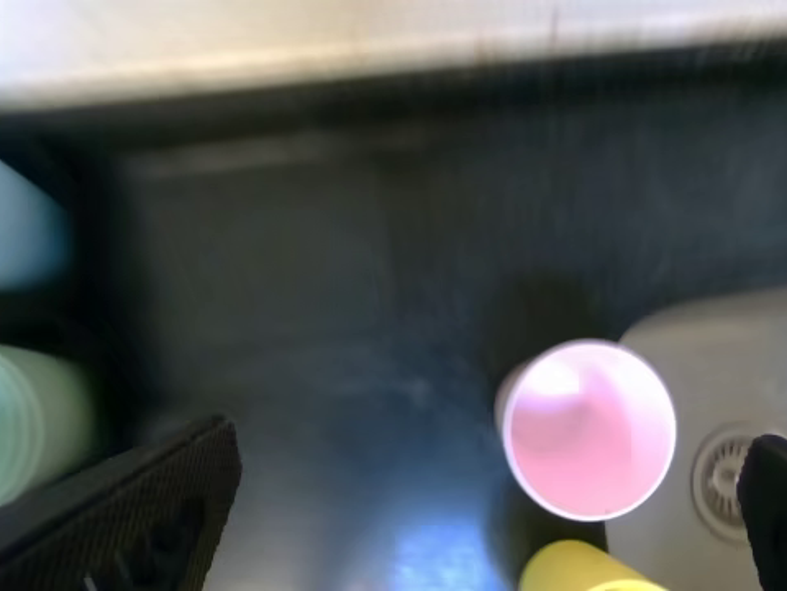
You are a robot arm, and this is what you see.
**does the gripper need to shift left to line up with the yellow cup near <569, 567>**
no

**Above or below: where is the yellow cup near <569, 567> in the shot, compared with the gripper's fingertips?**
below

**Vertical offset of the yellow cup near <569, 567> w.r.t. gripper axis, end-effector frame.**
down: 0.155 m

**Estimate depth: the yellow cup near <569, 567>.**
0.255 m

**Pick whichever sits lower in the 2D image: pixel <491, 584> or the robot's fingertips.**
pixel <491, 584>

